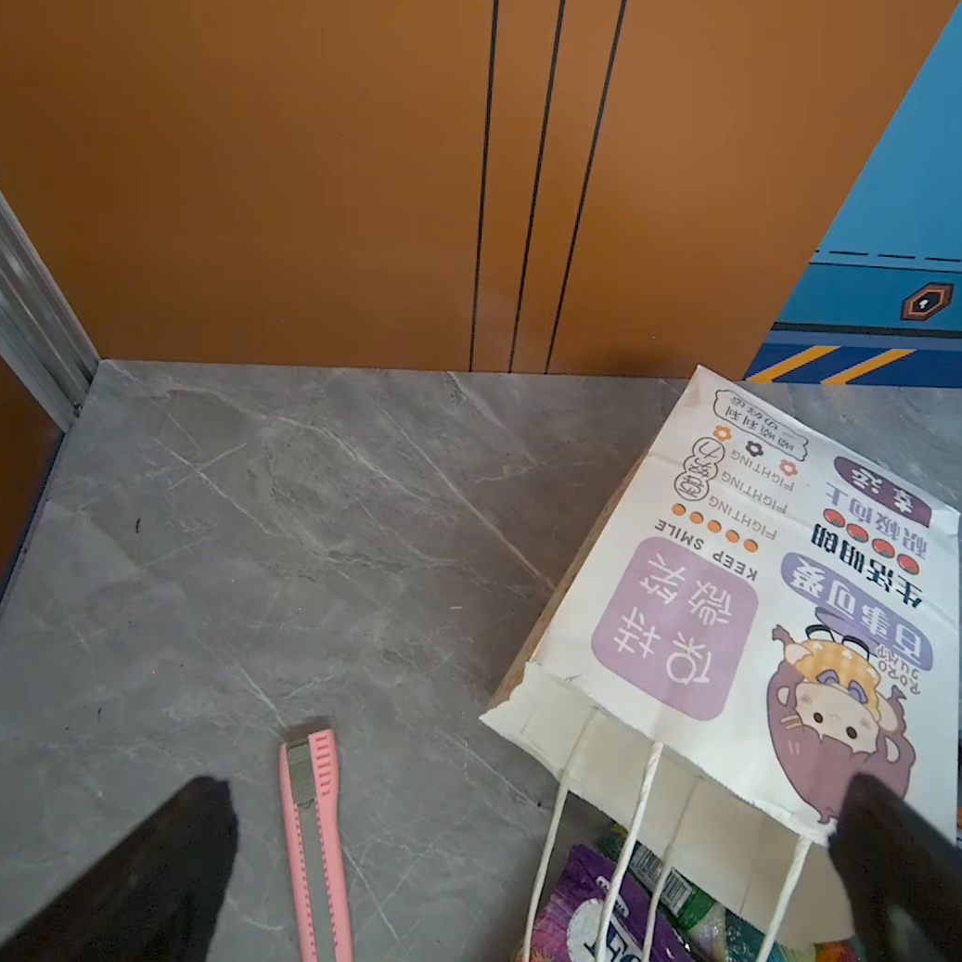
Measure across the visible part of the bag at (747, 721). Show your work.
Actual size ≈ 28.0 cm
Opposite edges: (666, 865), (888, 476)
Size in the image = √((888 − 666)² + (865 − 476)²) = 448 px
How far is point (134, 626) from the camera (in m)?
0.43
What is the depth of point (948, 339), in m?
0.62
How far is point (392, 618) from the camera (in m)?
0.46
